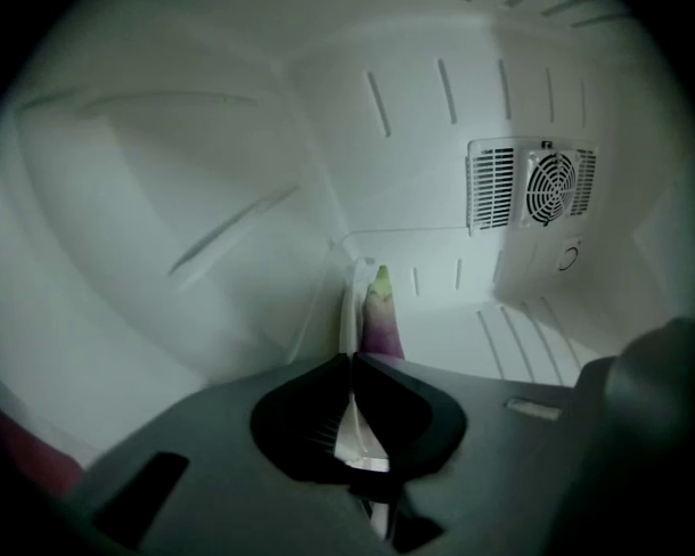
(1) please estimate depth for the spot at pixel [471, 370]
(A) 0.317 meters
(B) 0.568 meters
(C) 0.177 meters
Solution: C
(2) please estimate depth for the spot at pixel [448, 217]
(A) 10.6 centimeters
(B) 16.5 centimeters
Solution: B
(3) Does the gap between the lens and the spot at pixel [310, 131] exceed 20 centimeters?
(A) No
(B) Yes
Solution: A
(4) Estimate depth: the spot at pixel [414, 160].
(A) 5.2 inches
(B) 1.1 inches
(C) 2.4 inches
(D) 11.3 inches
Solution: A
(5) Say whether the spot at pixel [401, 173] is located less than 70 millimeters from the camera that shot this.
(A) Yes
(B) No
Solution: B
